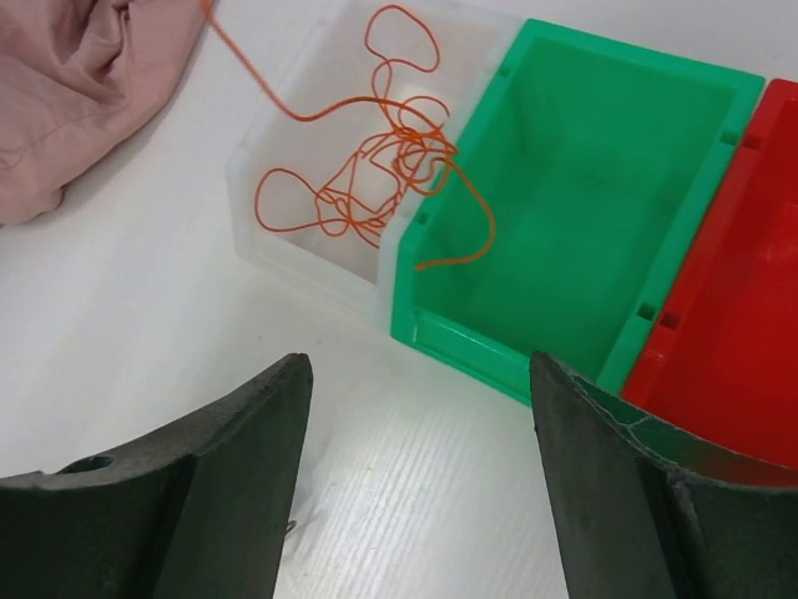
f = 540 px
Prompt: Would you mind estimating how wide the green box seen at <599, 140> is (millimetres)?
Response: 115 millimetres.

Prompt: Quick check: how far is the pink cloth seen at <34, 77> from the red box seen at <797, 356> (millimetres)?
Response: 554 millimetres.

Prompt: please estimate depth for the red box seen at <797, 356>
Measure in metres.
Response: 0.274 metres.

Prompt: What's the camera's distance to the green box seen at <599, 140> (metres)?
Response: 0.330 metres.

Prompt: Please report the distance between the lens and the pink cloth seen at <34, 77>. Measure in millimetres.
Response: 416 millimetres.

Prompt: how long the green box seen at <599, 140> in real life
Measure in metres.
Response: 0.181 metres.

